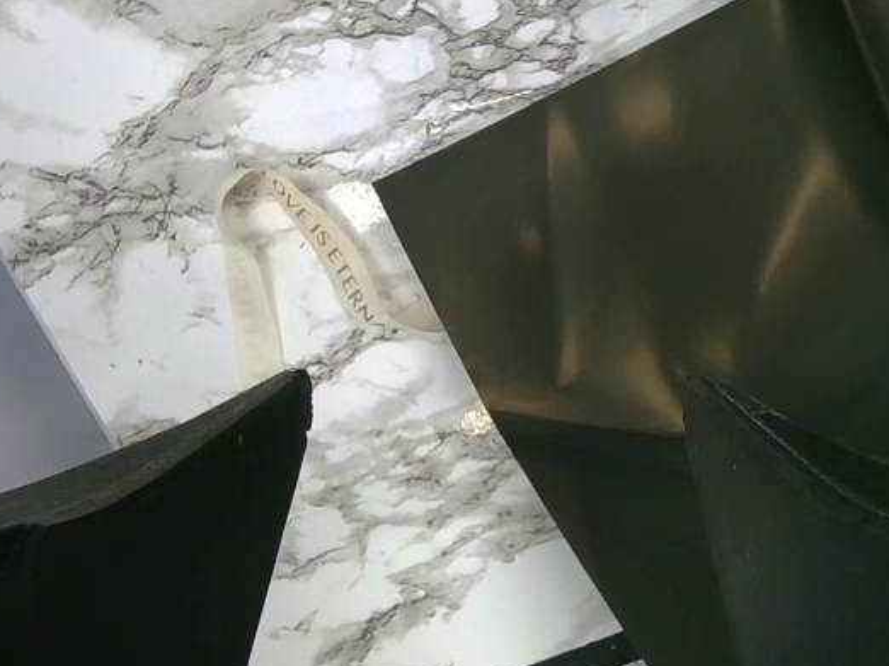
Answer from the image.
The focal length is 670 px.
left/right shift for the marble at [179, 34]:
17.1 cm to the left.
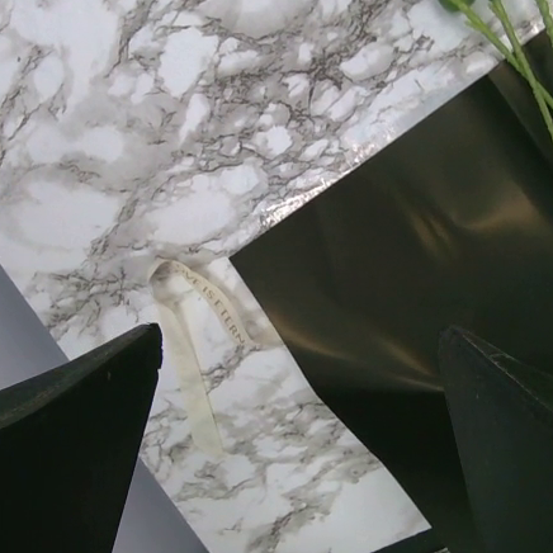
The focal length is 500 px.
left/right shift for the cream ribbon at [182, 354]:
12.0 cm to the left.
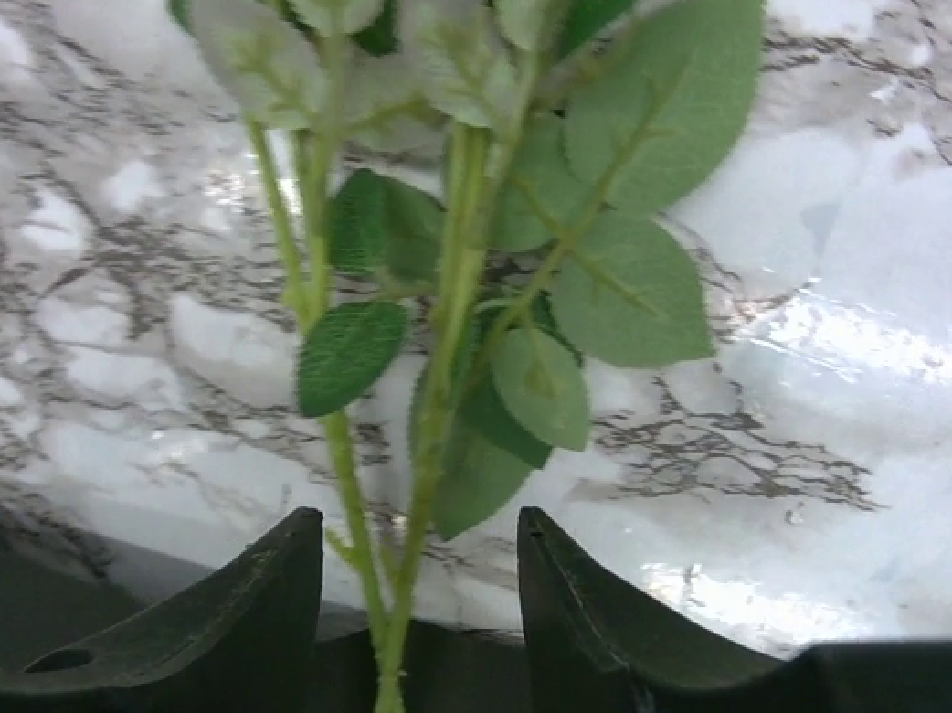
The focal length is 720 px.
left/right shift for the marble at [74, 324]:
9.4 cm to the left.
